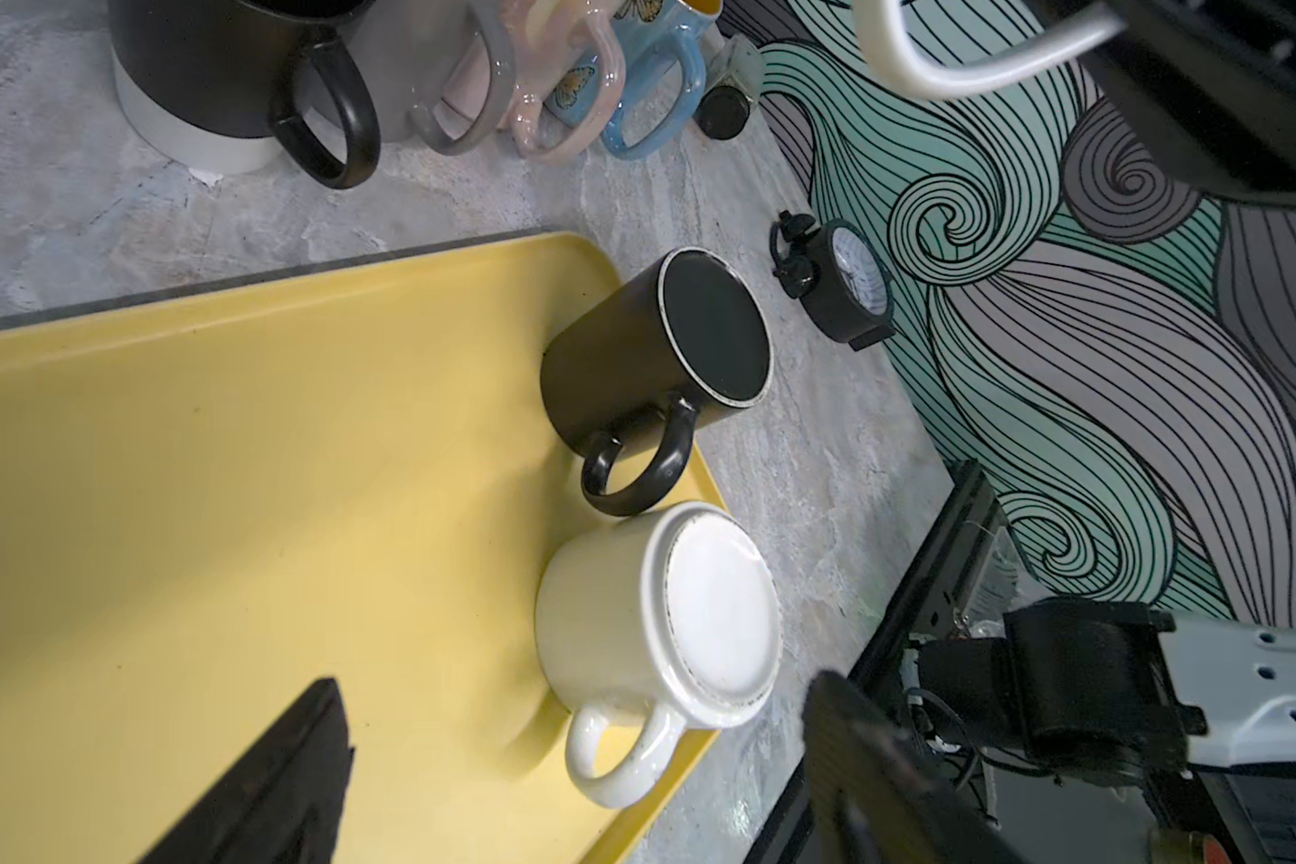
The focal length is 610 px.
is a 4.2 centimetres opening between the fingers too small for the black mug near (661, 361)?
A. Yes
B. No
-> A. Yes
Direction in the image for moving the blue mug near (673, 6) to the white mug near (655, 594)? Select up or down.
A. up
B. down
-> B. down
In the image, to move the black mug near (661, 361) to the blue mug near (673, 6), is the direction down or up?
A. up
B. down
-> A. up
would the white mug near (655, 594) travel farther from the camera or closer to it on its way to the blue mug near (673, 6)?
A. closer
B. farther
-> B. farther
